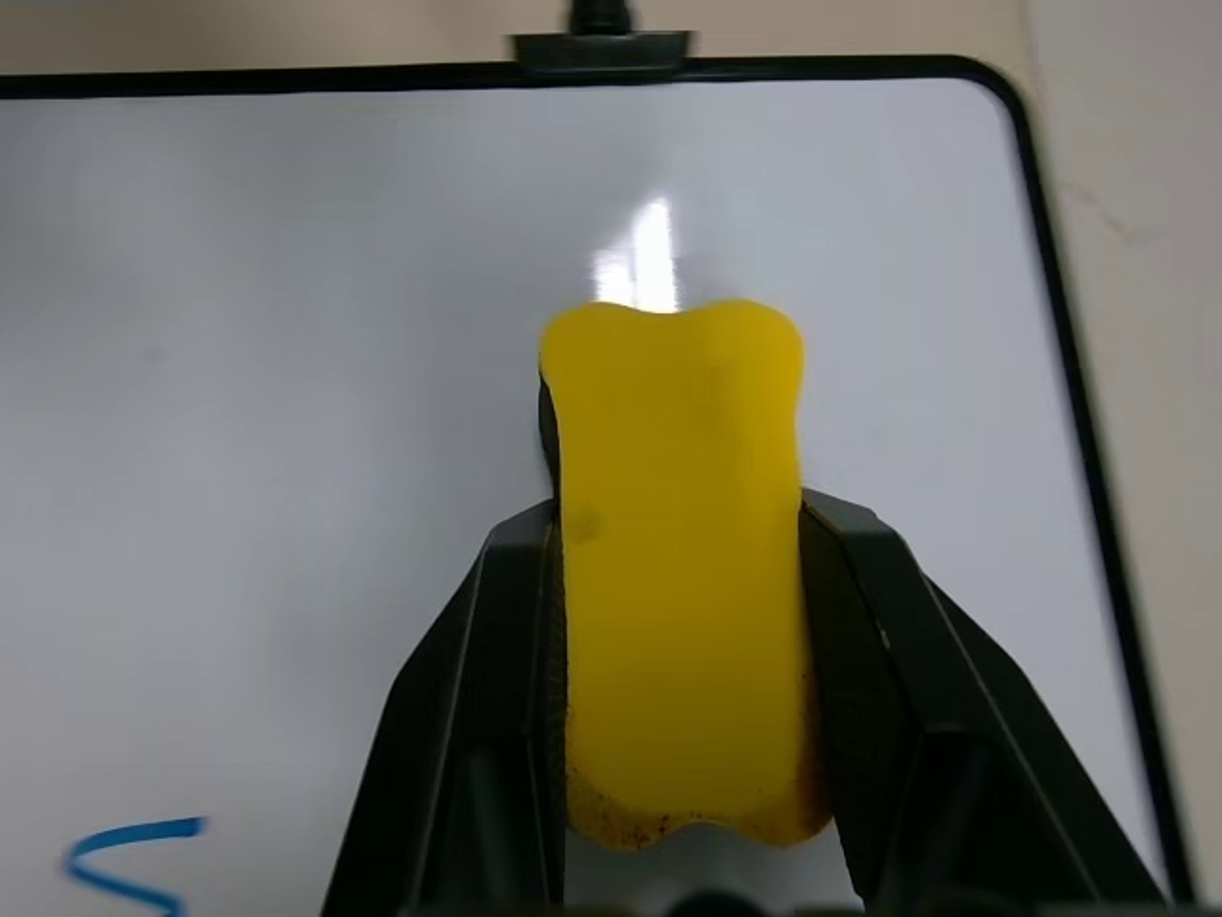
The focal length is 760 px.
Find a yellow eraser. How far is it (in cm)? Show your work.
Position in the image: (674, 595)
Endpoints: (670, 310), (697, 823)
Span in pixels = sqrt((697 - 670)**2 + (823 - 310)**2) = 514 px
Actual span ~ 6.1 cm
Depth = focal length * actual span / span in pixels = 760 * 6.1 / 514 = 9.0 cm
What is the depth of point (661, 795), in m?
0.08
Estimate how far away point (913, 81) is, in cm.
13.5
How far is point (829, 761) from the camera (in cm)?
7.9
